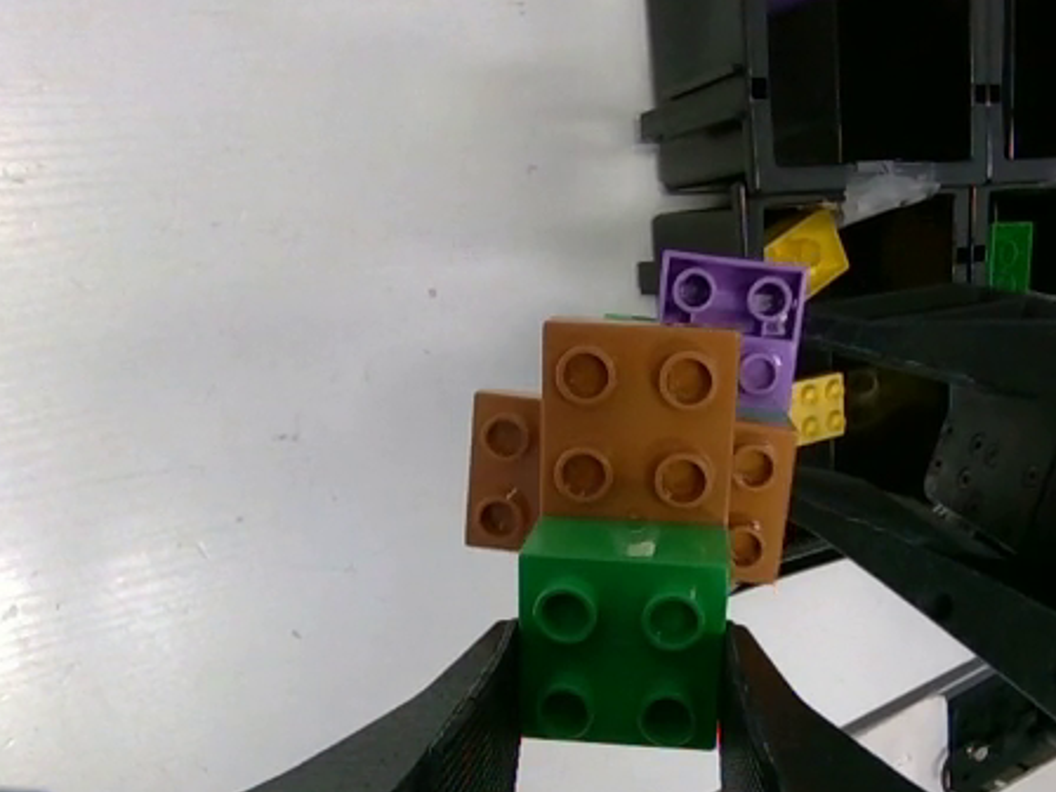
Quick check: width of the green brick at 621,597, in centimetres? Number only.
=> 3.0
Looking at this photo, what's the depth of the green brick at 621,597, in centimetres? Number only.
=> 13.6
